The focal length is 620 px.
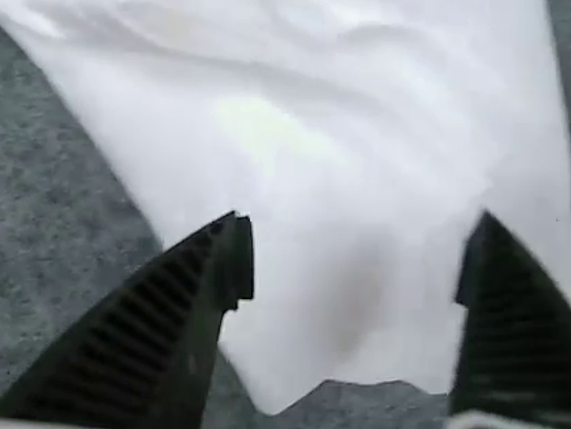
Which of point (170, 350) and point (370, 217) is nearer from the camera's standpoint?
point (170, 350)

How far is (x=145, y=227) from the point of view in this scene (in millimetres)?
189

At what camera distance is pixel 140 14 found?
0.15 m

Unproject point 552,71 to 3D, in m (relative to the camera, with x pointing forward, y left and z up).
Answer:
(0.165, -0.071, 0.038)

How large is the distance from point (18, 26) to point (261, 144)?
0.07 m

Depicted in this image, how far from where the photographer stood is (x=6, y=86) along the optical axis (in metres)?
0.17

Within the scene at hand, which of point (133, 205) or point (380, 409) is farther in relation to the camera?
point (380, 409)

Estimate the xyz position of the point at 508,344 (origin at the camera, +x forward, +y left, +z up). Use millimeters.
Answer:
(94, -33, -19)

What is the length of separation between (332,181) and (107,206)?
68 mm

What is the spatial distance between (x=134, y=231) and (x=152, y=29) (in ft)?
0.21

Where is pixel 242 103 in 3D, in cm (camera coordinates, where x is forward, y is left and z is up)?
(16.8, 1.2, 3.1)

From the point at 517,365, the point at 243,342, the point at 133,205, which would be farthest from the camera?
the point at 243,342

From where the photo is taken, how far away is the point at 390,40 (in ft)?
0.52

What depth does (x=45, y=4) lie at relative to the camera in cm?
15.3

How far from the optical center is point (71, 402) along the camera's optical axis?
0.281ft

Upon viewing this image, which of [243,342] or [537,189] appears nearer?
[537,189]

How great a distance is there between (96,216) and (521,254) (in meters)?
0.12

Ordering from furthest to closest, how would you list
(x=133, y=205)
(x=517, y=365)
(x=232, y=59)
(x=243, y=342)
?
(x=243, y=342) → (x=133, y=205) → (x=232, y=59) → (x=517, y=365)

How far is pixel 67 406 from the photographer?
85 millimetres

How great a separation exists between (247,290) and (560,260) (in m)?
0.12

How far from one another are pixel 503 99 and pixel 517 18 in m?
0.02

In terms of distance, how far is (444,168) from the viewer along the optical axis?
0.18m

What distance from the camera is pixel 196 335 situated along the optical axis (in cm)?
10.6
